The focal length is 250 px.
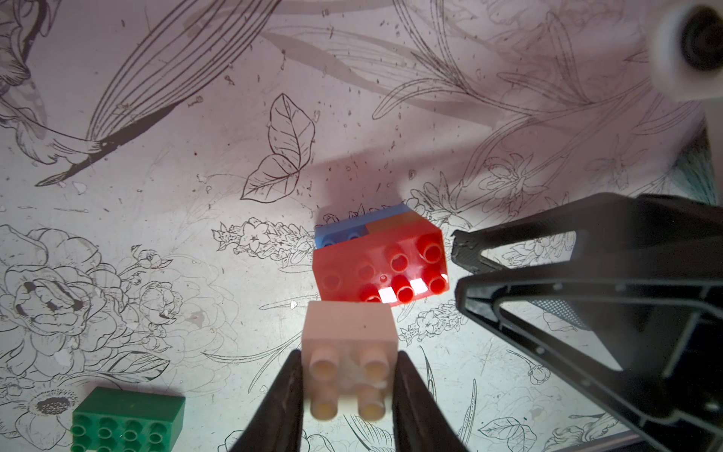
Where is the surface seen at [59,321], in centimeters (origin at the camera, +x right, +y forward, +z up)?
(-20.0, 17.4, -6.4)

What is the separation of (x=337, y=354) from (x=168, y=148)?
0.495 feet

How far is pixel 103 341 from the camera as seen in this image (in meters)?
0.181

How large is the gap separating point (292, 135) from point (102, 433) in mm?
230

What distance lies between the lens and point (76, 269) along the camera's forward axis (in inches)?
6.53

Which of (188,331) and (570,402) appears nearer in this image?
(188,331)

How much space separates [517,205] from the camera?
18.3 cm

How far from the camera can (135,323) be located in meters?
0.180

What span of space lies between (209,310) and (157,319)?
3.7cm

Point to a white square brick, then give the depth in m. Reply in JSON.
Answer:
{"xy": [348, 332], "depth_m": 0.084}

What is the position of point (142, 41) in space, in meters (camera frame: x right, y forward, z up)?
(-0.113, 0.138, 0.093)

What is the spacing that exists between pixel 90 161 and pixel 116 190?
0.064 ft

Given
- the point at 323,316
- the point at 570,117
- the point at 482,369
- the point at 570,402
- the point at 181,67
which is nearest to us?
the point at 323,316

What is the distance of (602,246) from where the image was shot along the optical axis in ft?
0.396

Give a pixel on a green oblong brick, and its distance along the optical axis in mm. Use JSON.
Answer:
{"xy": [125, 423], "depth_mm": 177}

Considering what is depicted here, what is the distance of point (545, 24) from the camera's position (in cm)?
15.5

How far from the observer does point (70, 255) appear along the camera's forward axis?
6.43 inches

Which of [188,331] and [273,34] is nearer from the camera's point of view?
[273,34]

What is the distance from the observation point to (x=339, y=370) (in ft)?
0.270
